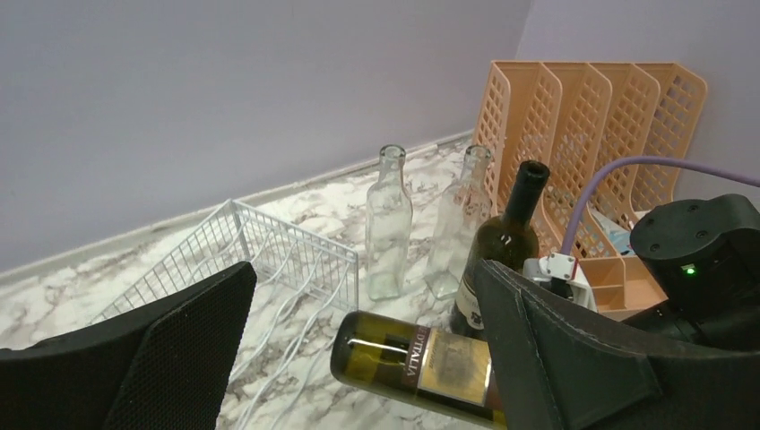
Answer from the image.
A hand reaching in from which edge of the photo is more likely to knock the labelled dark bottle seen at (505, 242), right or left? right
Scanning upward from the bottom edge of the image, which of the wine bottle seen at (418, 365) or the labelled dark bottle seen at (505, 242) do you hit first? the wine bottle
